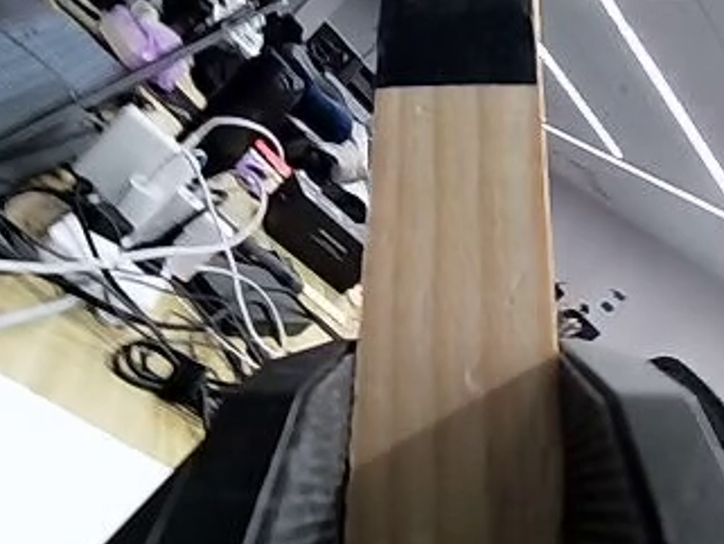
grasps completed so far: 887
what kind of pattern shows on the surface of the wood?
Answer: it has faint grain stripes running along its length.
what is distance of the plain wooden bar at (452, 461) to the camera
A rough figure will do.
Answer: 0.08 metres
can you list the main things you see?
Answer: wooden bar, gripper fingers, tangled cables, white adapters or boxes, desk clutter, ceiling lights
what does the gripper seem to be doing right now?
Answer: it seems to be holding a piece of wood between its fingers.
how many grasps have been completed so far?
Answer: 887 grasps
